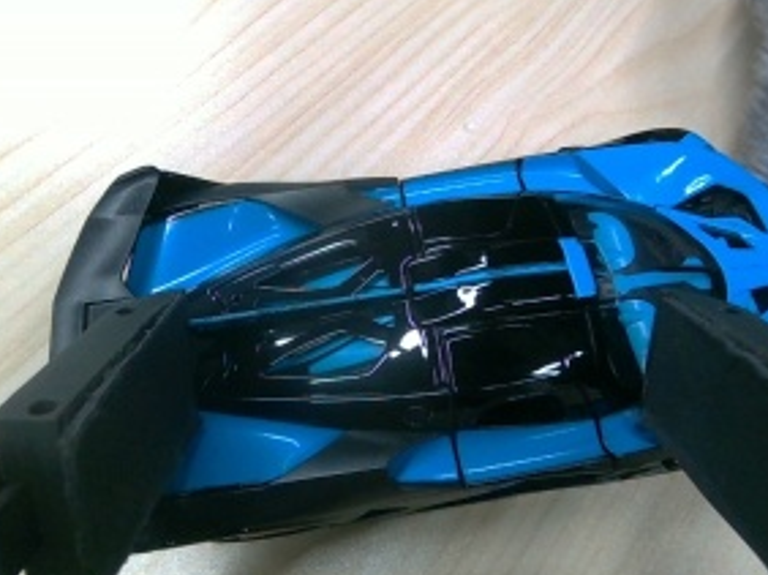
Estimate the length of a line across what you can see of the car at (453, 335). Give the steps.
Actual size ≈ 5.5 cm
Endpoints: (436, 175), (472, 500)
Size in the image = √((472 − 436)² + (500 − 175)²) = 327 px
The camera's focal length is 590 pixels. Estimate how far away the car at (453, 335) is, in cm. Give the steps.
Distance from the camera = focal length × actual size ÷ size in the image = 590 × 5.5 ÷ 327 = 9.9 cm
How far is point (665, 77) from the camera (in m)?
0.165
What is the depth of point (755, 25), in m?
0.172
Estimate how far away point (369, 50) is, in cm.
17.2
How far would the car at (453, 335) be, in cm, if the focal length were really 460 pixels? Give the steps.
Distance from the camera = focal length × actual size ÷ size in the image = 460 × 5.5 ÷ 327 = 7.7 cm
